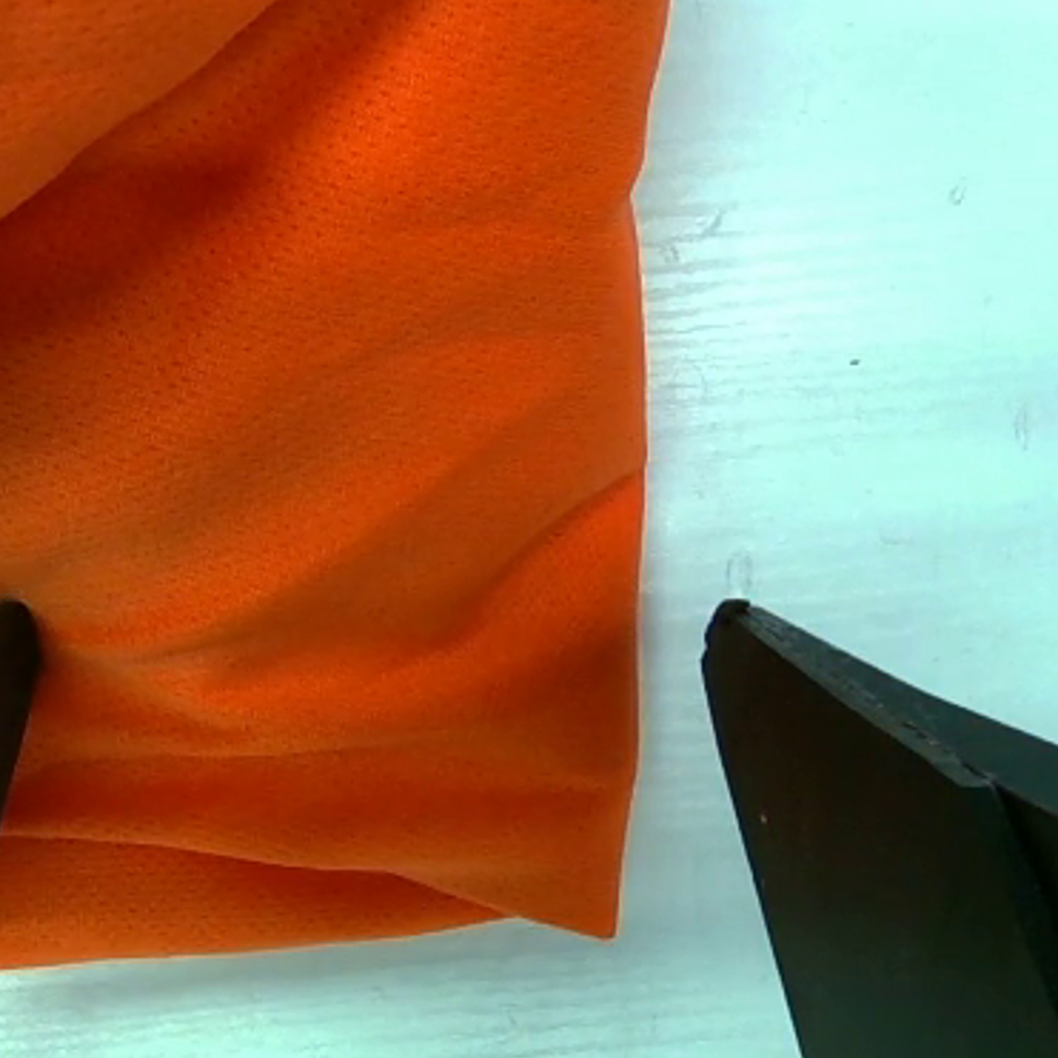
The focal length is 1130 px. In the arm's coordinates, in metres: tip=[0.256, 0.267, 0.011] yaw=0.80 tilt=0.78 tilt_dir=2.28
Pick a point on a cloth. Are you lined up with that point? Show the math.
Cloth: pixel (72, 206)
Going straight down, the gripper lands at: (363, 631)
Gap right in the image ≈ -0.033 m
Gap up in the image ≈ 0.051 m
Image right, in the arm's axes = (cos(yaw), sin(yaw)) = (cos(0.80), sin(0.80)) = (0.697, 0.717)
Image up, in the arm's axes = (-sin(yaw), cos(yaw)) = (-0.717, 0.697)
Move = gap right × image right + gap up × image up = -0.033 × (0.697, 0.717) + 0.051 × (-0.717, 0.697) = (-0.060, 0.012) m
New position = tip + move = (0.256, 0.267) + (-0.060, 0.012) = (0.196, 0.279) m
Length of the move = √((-0.060)² + 0.012²) = 0.061 m
Lined up (within 0.02 m)? 0.061 ≥ 0.02, so no
